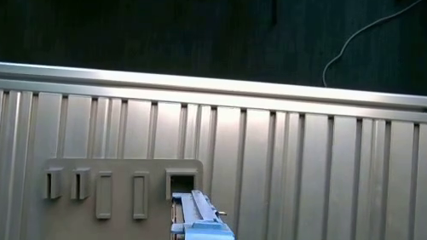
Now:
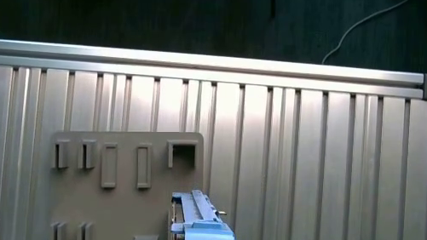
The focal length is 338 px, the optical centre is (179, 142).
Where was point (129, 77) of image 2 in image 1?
[124, 100]
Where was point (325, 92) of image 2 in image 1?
[330, 116]
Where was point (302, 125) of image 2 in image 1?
[306, 152]
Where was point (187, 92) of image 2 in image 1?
[185, 117]
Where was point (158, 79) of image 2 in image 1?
[155, 103]
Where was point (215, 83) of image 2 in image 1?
[215, 107]
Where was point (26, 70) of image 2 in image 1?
[17, 93]
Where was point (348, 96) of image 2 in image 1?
[354, 120]
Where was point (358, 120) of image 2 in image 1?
[365, 146]
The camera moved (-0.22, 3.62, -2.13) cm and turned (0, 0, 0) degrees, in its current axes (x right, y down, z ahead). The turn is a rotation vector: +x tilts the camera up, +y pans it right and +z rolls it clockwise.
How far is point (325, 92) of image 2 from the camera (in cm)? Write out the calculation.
Match in image 1: (330, 116)
Lens distortion: small
Without the rotation = (330, 116) rotated by (0, 0, 0) degrees = (330, 116)
Parallax in y = 116 - 92 = 24 px
Pixels from centre = 116 - 142 = -26 px
Depth = (focal length * move down - pixels from centre * move ahead) / parallax = (338 * 3.62 - (-26) * (-2.13)) / 24 = (1223.56 - 55.38) / 24 = 1168.18 / 24 = 48.7 cm
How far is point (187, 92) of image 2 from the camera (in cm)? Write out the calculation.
Match in image 1: (185, 117)
Lens distortion: small
Without the rotation = (185, 117) rotated by (0, 0, 0) degrees = (185, 117)
Parallax in y = 117 - 92 = 25 px
Pixels from centre = 117 - 142 = -25 px
Depth = (focal length * move down - pixels from centre * move ahead) / parallax = (338 * 3.62 - (-25) * (-2.13)) / 25 = (1223.56 - 53.25) / 25 = 1170.31 / 25 = 46.8 cm
